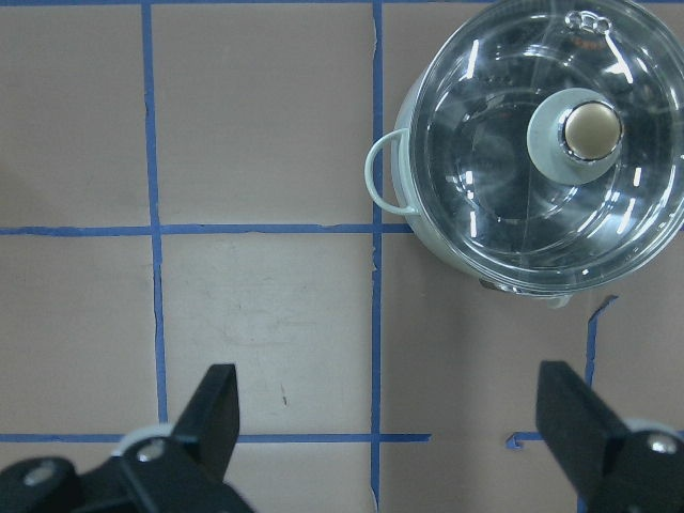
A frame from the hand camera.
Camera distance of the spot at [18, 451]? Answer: 56.3 cm
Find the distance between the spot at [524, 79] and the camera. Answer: 44.6 cm
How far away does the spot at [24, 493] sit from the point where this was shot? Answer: 8.7 cm
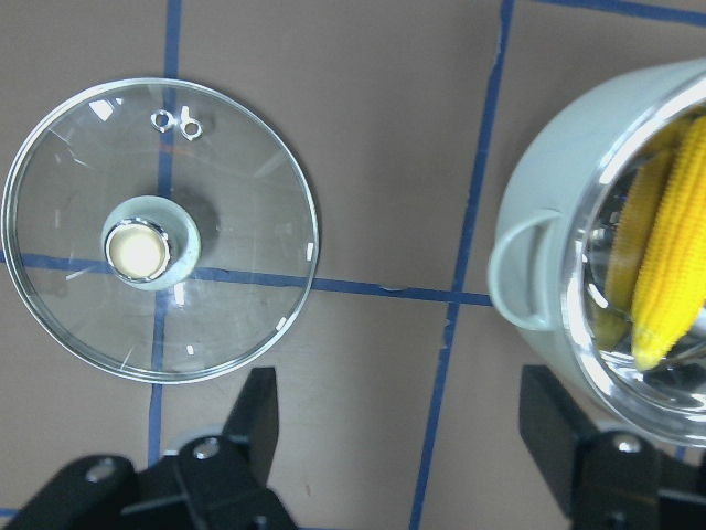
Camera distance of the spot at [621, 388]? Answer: 31.1 cm
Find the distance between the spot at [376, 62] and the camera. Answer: 38.4 cm
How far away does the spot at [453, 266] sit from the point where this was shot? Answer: 42.3 cm
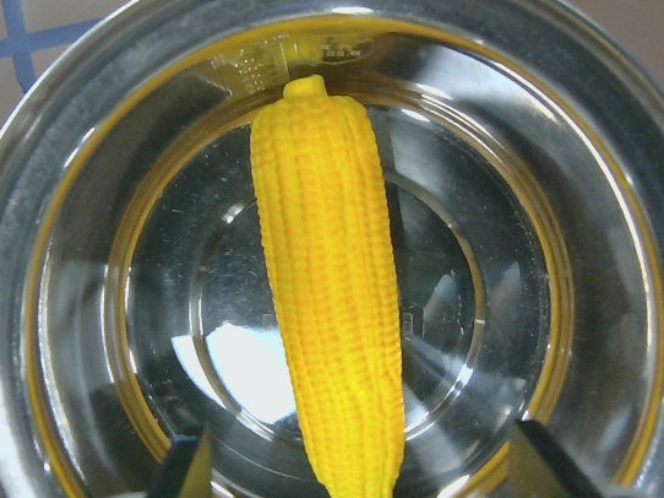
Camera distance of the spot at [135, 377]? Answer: 23.8 cm
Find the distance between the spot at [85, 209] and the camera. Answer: 20.0 cm
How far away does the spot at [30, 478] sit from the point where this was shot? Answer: 17.4 cm
